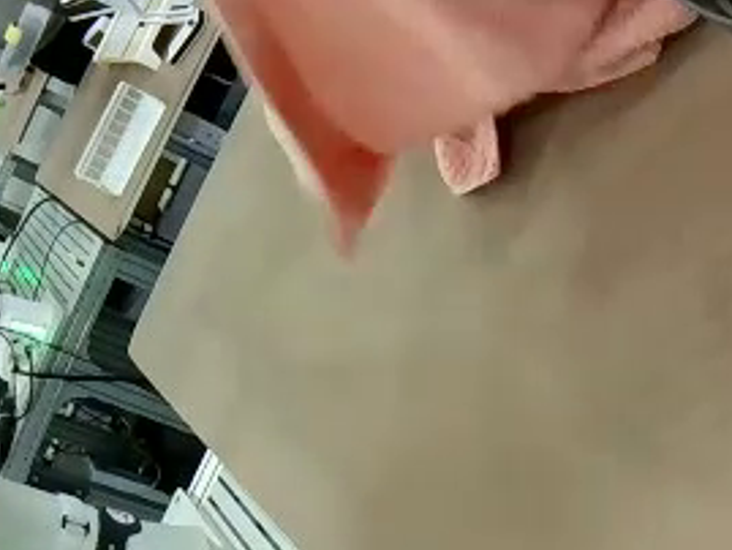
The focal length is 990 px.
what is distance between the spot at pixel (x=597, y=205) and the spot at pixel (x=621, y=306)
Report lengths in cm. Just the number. 8.5
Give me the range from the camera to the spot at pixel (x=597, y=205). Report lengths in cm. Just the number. 64.6
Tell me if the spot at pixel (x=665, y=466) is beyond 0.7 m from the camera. no
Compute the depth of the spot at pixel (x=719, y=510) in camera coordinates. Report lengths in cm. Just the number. 47.5
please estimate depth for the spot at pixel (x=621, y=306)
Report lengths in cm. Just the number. 59.2
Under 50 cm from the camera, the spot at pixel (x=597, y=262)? no
